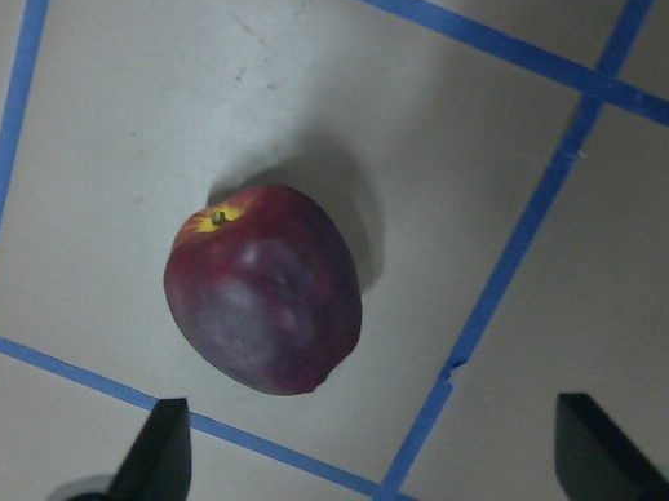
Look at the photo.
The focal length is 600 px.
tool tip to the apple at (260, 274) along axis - 68 mm
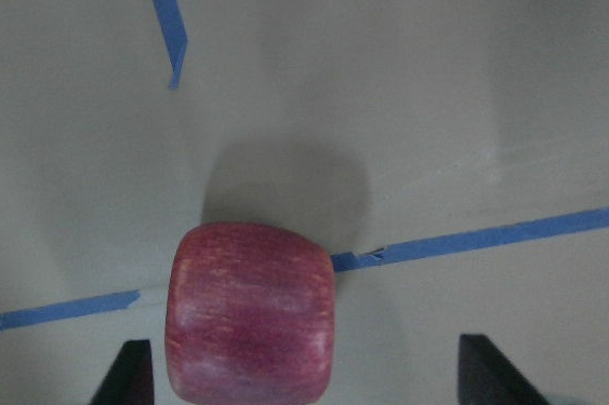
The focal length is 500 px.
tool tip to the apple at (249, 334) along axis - 28 mm
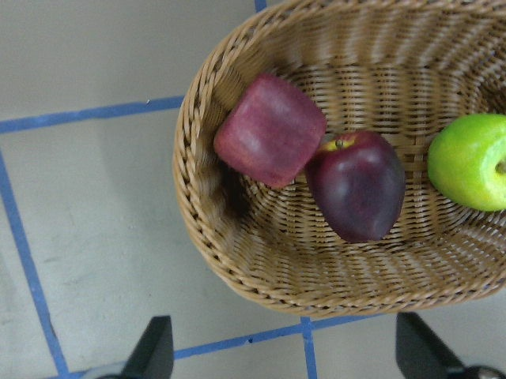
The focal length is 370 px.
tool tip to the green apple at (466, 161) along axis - 135 mm
